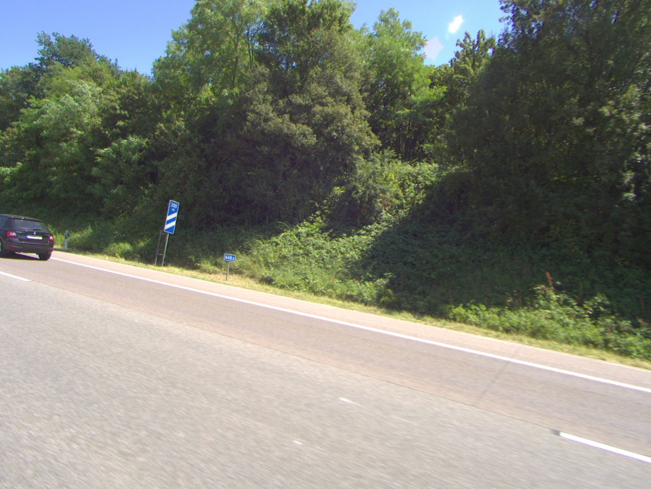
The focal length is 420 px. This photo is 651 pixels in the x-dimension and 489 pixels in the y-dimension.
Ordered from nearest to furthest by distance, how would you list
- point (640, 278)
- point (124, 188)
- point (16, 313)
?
point (16, 313), point (640, 278), point (124, 188)

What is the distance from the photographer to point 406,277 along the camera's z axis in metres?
16.3

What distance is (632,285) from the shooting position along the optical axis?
1391 centimetres

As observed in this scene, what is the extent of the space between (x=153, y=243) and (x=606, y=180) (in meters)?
21.2

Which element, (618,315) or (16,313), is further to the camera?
(618,315)

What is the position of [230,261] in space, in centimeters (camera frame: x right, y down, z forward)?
(-403, 69, 1776)

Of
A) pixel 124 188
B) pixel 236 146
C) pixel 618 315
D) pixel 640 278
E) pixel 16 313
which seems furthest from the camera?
pixel 124 188

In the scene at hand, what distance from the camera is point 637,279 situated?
1396 centimetres

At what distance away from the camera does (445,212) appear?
2027cm

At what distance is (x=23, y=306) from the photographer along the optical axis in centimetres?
698

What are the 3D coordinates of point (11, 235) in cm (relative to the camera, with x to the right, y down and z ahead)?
(-1045, -31, 1372)

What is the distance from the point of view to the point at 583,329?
12.3 metres

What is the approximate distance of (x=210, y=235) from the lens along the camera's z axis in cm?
2339

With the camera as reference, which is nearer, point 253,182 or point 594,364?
point 594,364

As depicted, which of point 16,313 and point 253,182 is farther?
point 253,182

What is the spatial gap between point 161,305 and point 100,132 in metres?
24.6

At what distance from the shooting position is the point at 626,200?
46.3 ft

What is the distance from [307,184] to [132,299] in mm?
14785

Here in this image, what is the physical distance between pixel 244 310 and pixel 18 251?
8.88 m

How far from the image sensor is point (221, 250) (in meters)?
21.4

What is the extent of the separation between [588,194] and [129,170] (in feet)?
83.5

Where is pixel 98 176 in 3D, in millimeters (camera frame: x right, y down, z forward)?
(-14805, -4289, 27201)

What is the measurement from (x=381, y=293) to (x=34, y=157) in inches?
1374
